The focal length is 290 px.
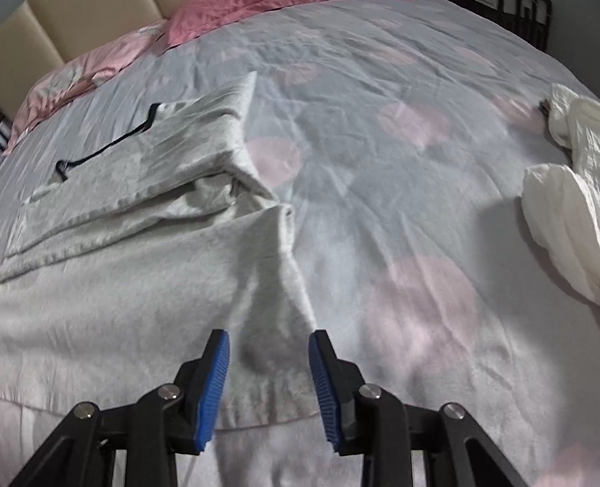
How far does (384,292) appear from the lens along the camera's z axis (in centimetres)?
16.4

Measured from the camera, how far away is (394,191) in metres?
0.20

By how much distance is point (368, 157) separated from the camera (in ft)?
0.74

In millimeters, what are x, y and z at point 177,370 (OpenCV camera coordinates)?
(-78, 82, 160)

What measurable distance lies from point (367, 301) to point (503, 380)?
99 millimetres

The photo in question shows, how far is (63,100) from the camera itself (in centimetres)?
60.1

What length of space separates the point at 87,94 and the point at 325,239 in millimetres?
859

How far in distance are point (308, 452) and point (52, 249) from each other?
0.33 m

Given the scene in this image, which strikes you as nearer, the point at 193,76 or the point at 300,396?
the point at 300,396

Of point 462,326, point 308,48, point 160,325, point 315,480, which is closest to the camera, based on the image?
point 315,480

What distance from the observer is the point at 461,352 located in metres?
0.14

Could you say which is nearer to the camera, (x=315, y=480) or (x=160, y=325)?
(x=315, y=480)

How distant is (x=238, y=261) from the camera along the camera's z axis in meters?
0.17

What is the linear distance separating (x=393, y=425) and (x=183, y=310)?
15.7 centimetres

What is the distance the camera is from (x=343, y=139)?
0.24 m

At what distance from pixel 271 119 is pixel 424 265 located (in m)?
0.21

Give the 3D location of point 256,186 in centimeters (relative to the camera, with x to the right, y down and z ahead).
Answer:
(-3.2, -4.3, 21.1)

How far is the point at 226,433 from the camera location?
0.14 metres

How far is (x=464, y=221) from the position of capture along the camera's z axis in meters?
0.18

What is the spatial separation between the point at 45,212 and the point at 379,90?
47.1cm

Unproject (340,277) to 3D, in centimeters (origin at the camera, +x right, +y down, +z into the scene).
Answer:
(2.5, 2.1, 17.4)

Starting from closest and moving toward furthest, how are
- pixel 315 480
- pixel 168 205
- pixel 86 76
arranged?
pixel 315 480
pixel 168 205
pixel 86 76

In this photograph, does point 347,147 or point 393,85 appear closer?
point 347,147
